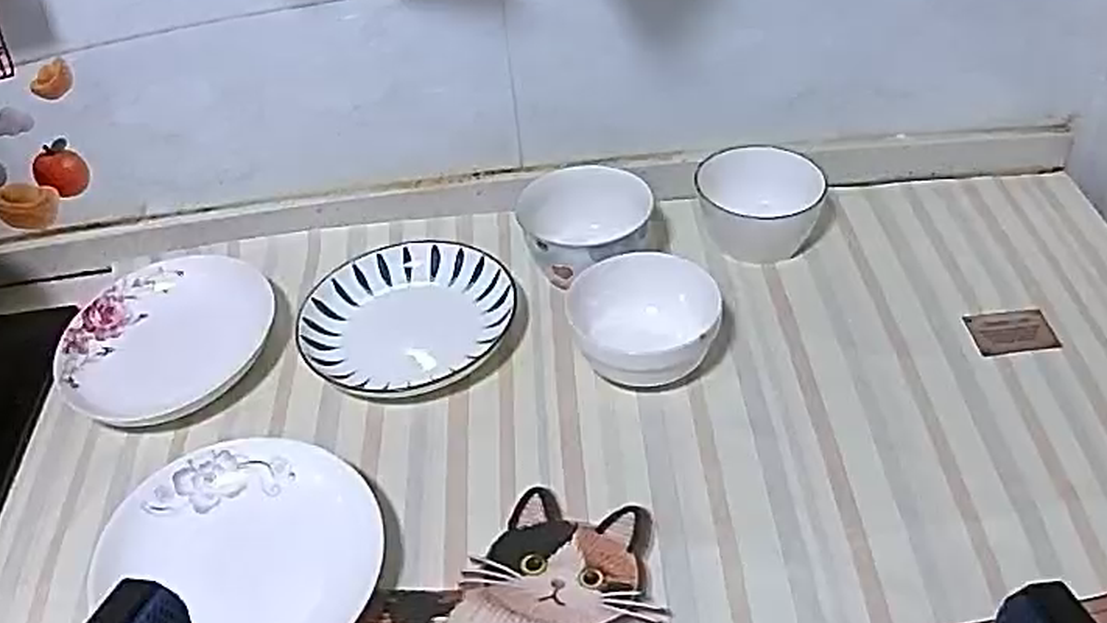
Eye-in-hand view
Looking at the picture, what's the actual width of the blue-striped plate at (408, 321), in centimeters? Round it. 18 cm.
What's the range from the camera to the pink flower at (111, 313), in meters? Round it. 0.79 m.
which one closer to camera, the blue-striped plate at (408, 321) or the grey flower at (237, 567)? The grey flower.
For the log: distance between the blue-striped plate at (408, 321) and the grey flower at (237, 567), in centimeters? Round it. 26 cm.
